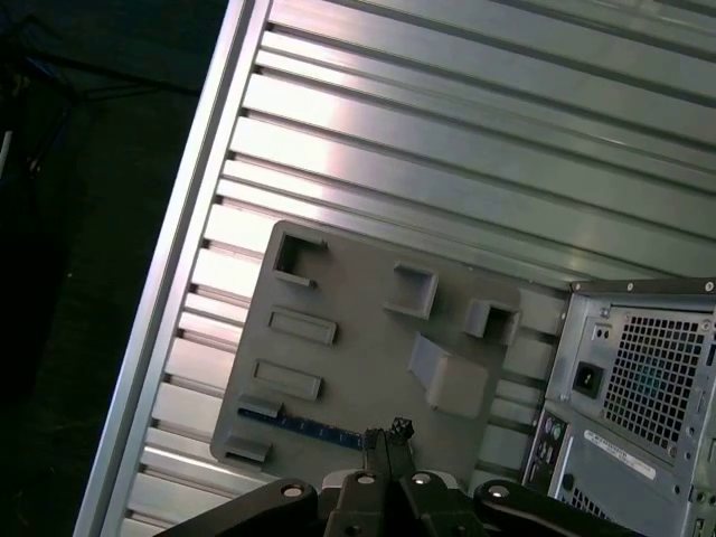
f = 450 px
measured depth of the grey fixture block at (358, 324) (cm) = 37.0
pixel (302, 439) depth (from camera) (cm) = 36.7
closer to viewer pixel (687, 267) vs pixel (386, 469) = pixel (386, 469)
pixel (124, 512) observed depth (cm) = 37.2
depth to pixel (365, 194) (cm) = 38.1
